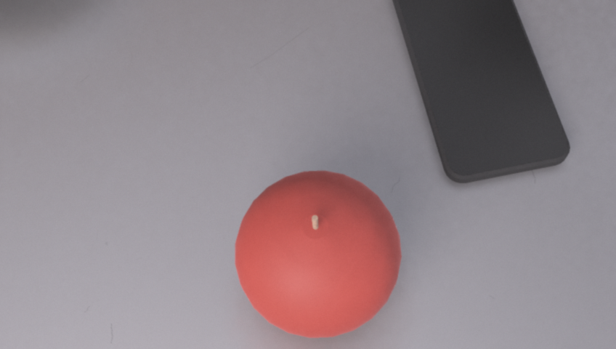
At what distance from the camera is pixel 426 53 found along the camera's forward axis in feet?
1.35

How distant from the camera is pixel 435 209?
0.38m

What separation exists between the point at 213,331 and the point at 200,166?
9.3cm

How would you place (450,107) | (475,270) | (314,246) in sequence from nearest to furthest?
(314,246) → (475,270) → (450,107)

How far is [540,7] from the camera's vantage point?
0.43 m

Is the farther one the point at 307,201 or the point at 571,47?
the point at 571,47

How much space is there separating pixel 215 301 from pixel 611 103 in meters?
0.25

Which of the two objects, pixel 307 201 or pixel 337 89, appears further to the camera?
pixel 337 89

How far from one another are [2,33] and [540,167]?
0.33 meters

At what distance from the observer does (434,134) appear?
1.299 ft

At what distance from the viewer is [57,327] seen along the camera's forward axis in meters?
0.36

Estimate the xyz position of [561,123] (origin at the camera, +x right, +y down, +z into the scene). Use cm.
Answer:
(14.0, -2.8, 39.2)

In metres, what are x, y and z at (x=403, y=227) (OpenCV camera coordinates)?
(0.051, 0.028, 0.378)

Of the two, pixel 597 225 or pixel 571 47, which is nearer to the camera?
pixel 597 225

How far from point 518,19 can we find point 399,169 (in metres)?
0.12

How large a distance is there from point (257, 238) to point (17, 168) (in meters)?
0.17

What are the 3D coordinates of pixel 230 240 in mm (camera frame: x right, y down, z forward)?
(-41, 35, 379)

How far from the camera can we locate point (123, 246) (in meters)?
0.38

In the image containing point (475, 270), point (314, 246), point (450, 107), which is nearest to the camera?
point (314, 246)

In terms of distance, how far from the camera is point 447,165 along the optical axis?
15.10 inches

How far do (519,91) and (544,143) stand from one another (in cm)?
3.4

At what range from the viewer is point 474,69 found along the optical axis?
40.7cm

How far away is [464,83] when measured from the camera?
1.324 ft
